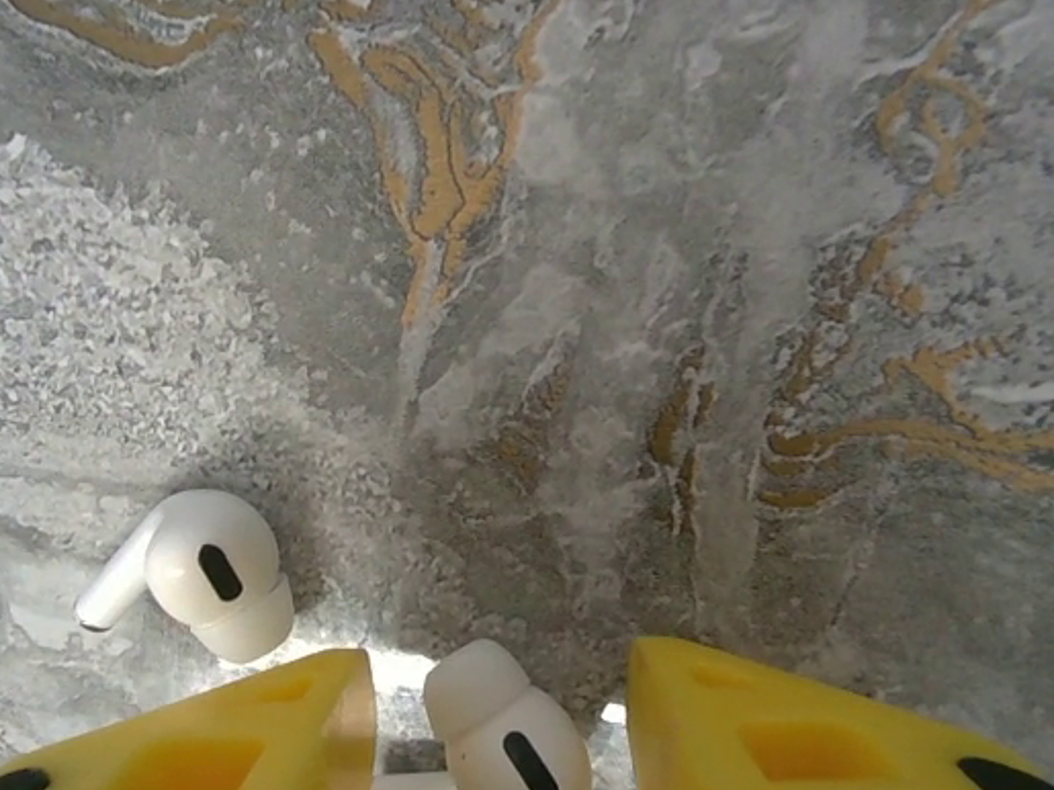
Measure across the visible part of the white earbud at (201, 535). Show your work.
True size: about 1.6 cm
Edge pixels: (182, 621), (213, 489)
Size in pixels = sqrt((213 - 182)^2 + (621 - 489)^2) = 136 px
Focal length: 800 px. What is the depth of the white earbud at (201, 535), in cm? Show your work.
Distance = focal length * true size / size in pixels = 800 * 1.6 / 136 = 9.4 cm
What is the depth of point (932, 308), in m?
0.080
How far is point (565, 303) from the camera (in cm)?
8.9
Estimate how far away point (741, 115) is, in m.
0.081
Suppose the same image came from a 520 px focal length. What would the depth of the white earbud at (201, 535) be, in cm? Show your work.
Distance = focal length * true size / size in pixels = 520 * 1.6 / 136 = 6.1 cm
